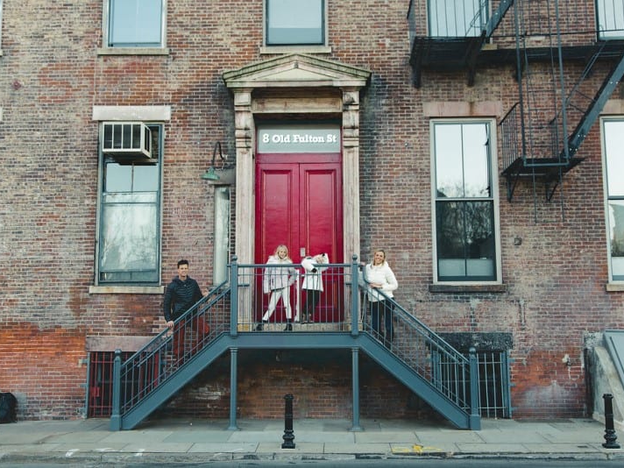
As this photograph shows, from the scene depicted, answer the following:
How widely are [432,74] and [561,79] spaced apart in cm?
217

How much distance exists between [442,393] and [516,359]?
194cm

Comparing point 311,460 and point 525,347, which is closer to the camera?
point 311,460

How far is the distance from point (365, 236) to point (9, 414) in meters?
6.55

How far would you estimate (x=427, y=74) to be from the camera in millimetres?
11841

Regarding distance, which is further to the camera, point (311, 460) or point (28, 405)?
point (28, 405)

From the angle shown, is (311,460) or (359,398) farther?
(359,398)

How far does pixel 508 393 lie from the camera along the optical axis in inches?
433

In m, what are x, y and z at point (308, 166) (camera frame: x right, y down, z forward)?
(-0.05, -1.20, 11.90)

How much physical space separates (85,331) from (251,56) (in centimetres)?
557

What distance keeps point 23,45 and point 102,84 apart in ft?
5.36

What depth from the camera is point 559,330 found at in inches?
439

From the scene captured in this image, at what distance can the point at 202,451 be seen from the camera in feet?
28.3

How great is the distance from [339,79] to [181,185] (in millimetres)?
3282

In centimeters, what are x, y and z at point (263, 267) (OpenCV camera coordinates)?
(-74, 52, 1027)

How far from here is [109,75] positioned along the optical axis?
1199cm

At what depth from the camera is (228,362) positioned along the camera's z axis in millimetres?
11169

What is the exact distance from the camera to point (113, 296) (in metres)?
11.5

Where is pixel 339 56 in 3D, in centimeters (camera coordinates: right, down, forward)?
(49, -314, 1189)

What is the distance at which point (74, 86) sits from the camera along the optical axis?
12.0m

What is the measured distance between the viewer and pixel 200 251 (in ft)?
37.9
